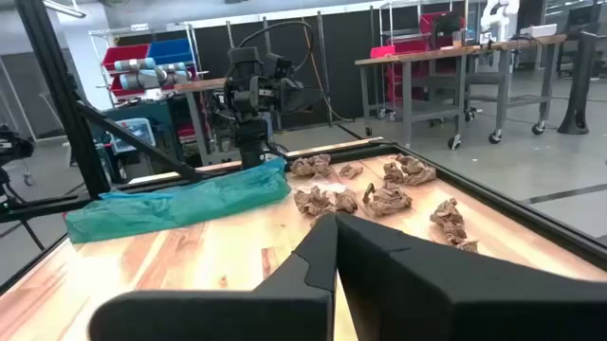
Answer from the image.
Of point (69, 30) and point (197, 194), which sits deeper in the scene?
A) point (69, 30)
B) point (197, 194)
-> A
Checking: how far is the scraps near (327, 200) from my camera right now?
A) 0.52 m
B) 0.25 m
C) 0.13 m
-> A
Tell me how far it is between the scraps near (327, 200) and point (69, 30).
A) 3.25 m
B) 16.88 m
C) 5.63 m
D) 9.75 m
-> C
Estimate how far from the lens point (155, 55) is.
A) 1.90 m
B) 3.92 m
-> B
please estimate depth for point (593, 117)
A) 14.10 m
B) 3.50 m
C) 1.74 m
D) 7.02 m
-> B
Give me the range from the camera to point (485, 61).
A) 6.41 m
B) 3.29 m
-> B
